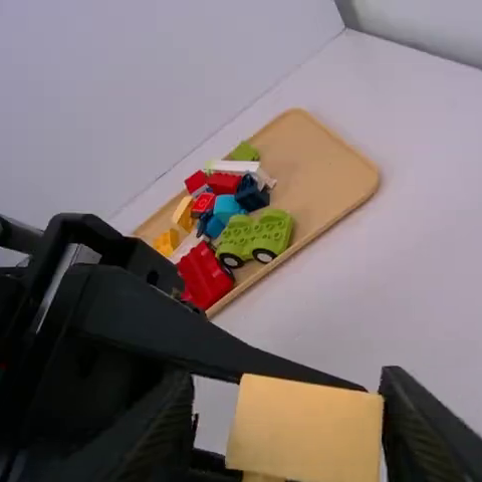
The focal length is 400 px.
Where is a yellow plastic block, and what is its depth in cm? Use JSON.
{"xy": [306, 432], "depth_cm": 8.3}
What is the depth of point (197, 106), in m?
0.699
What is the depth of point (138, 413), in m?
0.069
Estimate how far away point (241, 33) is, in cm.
65.7
